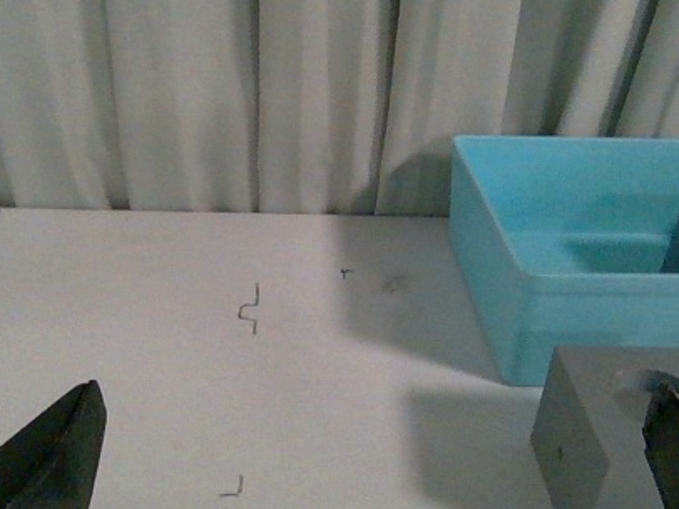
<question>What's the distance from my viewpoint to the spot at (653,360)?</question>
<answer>About 15.5 in from the camera.</answer>
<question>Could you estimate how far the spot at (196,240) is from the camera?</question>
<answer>It's 25.2 in away.</answer>
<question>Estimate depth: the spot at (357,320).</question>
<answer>21.6 in, roughly.</answer>
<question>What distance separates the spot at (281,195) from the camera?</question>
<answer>That's 26.7 in.</answer>
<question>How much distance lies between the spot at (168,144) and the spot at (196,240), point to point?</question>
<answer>My estimate is 3.8 in.</answer>
